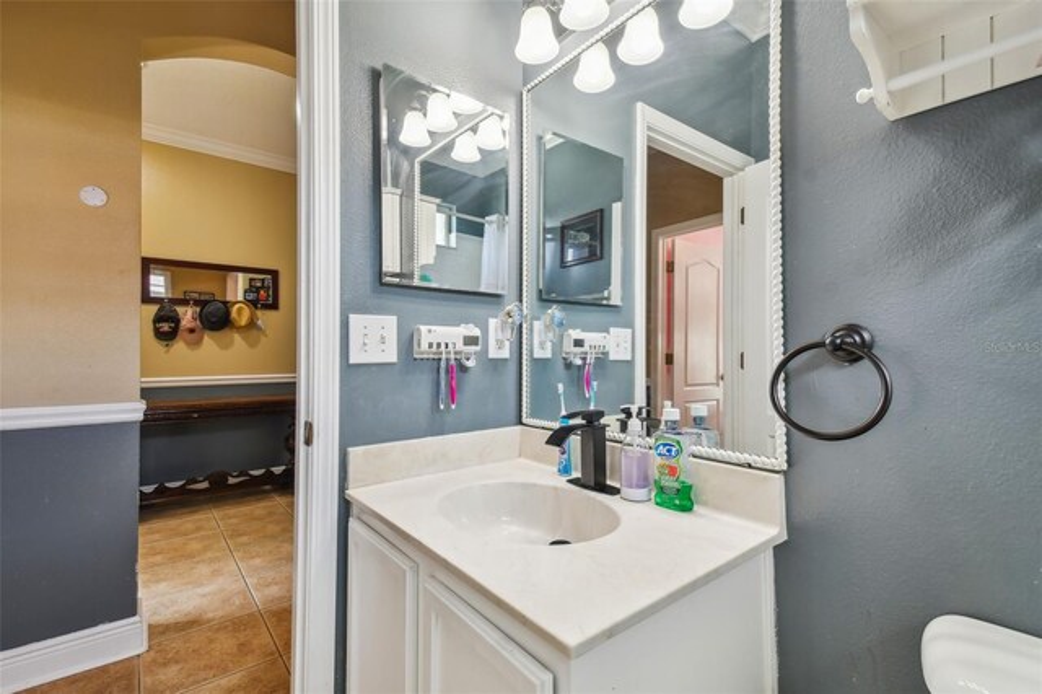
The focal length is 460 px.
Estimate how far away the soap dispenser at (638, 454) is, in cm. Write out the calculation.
Endpoints: (636, 417), (635, 502)
True size ≈ 18.9 cm
Apparent size = √((636 − 635)² + (502 − 417)²) = 85 px
Distance = focal length × true size / apparent size = 460 × 18.9 / 85 = 102.3 cm
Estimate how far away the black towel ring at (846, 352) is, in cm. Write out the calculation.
Endpoints: (778, 418), (885, 364)
True size ≈ 20.2 cm
Apparent size = √((885 − 778)² + (418 − 364)²) = 120 px
Distance = focal length × true size / apparent size = 460 × 20.2 / 120 = 77.4 cm
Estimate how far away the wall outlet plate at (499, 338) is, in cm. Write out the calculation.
Endpoints: (498, 317), (498, 359)
True size ≈ 12.8 cm
Apparent size = 359 − 317 = 42 px
Distance = focal length × true size / apparent size = 460 × 12.8 / 42 = 140.2 cm
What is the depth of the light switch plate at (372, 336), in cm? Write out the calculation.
Endpoints: (372, 314), (372, 364)
True size ≈ 12.9 cm
Apparent size = 364 − 314 = 50 px
Distance = focal length × true size / apparent size = 460 × 12.9 / 50 = 118.7 cm
